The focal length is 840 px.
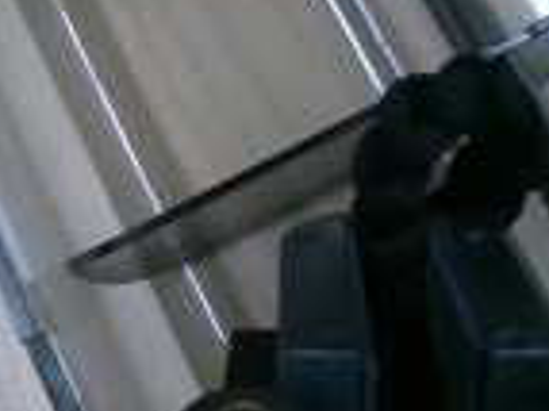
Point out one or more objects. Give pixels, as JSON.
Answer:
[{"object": "black hair tie", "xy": [435, 151]}]

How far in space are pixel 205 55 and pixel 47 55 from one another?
25mm

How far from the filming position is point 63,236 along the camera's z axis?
12.7 centimetres

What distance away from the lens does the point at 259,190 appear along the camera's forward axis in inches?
3.65

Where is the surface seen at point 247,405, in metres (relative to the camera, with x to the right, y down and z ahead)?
(-0.002, 0.017, 0.070)

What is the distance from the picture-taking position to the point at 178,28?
5.16 inches

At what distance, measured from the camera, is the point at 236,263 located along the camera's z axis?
0.405ft

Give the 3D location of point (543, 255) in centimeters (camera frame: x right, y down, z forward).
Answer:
(3.9, 0.7, 11.9)

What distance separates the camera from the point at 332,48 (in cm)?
12.9

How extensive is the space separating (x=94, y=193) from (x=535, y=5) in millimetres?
74

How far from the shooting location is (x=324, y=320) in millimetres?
79

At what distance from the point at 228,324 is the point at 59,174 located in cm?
3.5

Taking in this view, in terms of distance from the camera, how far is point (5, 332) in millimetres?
125

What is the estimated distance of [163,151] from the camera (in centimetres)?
12.8

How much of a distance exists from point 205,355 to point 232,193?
32 mm
